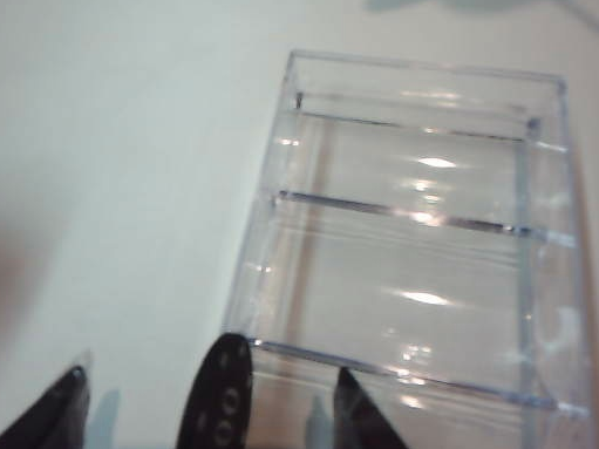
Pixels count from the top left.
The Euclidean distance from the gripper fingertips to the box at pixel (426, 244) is 3.1 in.
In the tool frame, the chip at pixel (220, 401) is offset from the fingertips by 0.1 in right, 0.4 in down and 0.2 in forward.
